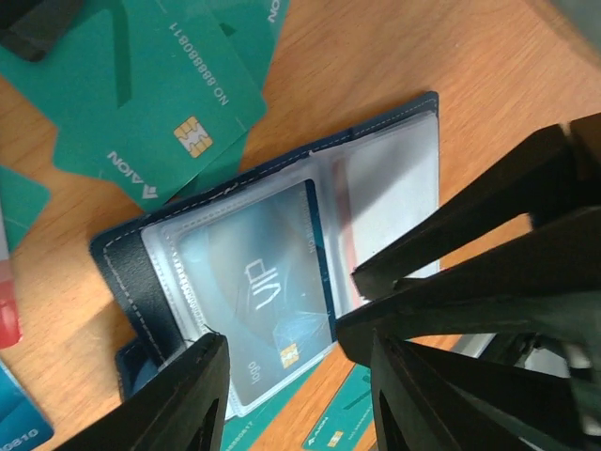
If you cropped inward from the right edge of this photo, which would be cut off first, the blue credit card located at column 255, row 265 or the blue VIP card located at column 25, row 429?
The blue credit card
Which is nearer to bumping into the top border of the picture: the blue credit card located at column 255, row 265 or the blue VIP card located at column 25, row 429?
The blue credit card
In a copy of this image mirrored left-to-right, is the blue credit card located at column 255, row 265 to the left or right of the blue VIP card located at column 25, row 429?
Left
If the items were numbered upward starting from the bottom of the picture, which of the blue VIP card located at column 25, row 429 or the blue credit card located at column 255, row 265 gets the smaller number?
The blue VIP card
